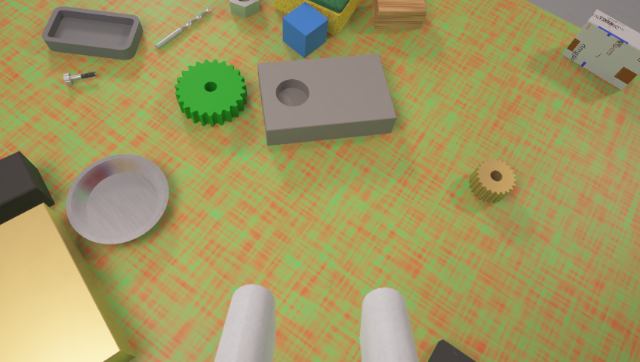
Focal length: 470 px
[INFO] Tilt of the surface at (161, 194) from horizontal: 52 deg
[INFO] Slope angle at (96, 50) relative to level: 89 deg
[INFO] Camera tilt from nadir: 27 deg
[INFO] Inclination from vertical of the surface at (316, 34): 0 deg
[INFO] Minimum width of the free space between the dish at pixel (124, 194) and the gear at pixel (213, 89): 4.8 cm
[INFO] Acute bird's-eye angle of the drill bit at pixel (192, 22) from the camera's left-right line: 50 deg
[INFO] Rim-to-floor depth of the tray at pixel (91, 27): 0.8 cm
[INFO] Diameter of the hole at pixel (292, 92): 2.6 cm
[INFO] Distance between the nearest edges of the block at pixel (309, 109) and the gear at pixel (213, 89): 1.1 cm
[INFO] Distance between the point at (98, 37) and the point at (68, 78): 4.9 cm
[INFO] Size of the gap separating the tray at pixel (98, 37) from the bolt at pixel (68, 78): 1.9 cm
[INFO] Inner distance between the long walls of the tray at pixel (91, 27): 3.0 cm
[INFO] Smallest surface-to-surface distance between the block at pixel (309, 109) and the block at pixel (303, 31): 1.9 cm
